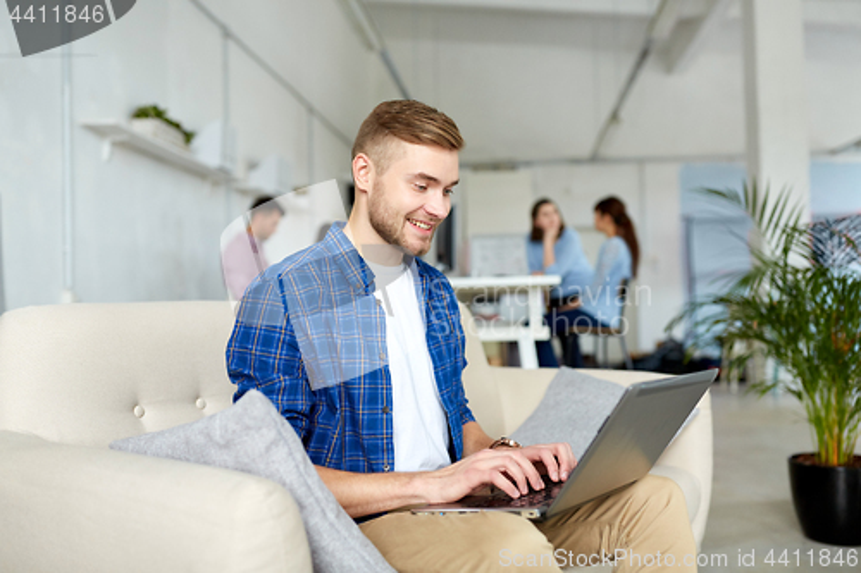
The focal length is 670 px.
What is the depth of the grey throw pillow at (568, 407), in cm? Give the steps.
Endpoints: (576, 370), (527, 445)
Real size ≈ 23.6 cm
Size in pixels = √((576 - 527)² + (445 - 370)²) = 90 px
Depth = focal length × real size / size in pixels = 670 × 23.6 / 90 = 175.7 cm
